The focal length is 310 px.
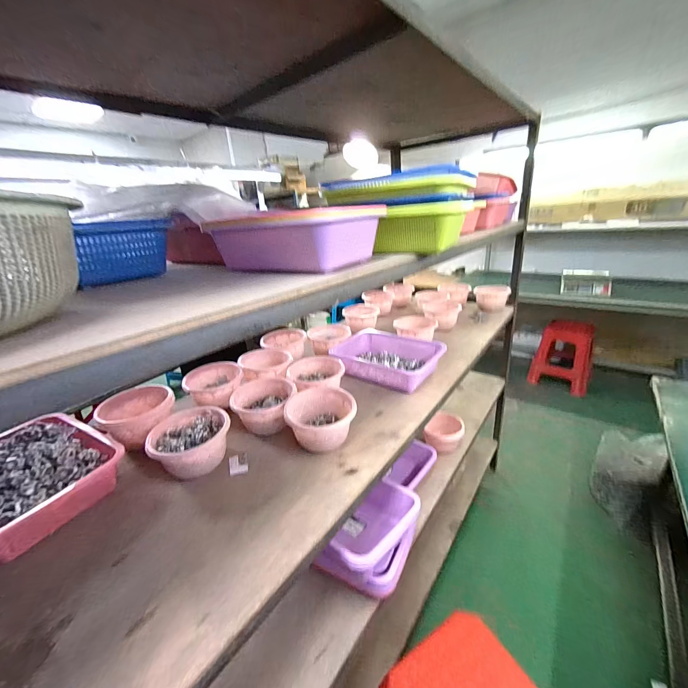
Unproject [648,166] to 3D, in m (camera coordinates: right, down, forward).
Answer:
(1.748, -1.020, 1.786)

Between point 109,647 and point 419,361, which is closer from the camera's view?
point 109,647

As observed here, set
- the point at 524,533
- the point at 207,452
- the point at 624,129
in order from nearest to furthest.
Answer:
the point at 207,452 < the point at 524,533 < the point at 624,129

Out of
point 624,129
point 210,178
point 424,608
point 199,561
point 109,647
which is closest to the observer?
point 109,647

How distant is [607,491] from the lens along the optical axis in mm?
1354

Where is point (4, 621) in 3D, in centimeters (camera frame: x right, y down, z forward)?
(-42.3, 34.5, 38.7)

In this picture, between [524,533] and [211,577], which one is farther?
[524,533]

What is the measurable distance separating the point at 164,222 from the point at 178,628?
0.557 m

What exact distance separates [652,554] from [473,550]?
0.604 m

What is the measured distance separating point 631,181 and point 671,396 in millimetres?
1600

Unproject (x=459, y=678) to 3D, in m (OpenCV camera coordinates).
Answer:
(0.238, 0.689, 0.640)

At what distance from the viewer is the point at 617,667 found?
0.928m

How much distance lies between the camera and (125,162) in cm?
132.4

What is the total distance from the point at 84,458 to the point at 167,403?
0.536 ft

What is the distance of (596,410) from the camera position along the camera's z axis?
6.438ft

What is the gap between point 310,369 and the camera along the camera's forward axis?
835 millimetres

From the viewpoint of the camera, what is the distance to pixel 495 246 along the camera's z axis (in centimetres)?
258.6

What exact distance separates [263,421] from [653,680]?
53.34 inches

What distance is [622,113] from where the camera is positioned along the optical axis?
183.2cm

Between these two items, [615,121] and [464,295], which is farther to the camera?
[615,121]

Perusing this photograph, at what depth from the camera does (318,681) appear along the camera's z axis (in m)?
0.575

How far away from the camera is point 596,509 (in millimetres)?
1341

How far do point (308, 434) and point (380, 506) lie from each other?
29.0cm
